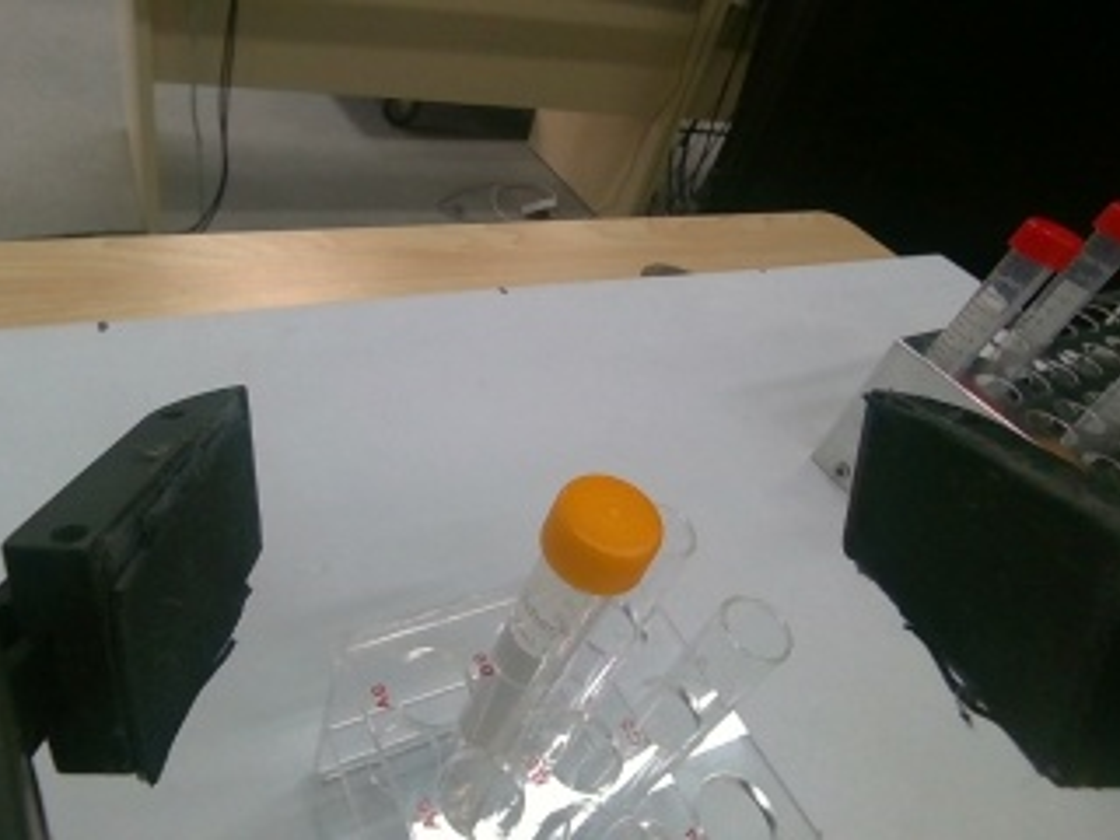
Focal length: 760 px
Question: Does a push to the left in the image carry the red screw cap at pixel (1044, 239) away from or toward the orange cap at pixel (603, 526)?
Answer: toward

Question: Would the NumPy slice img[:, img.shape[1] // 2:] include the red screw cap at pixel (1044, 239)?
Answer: yes

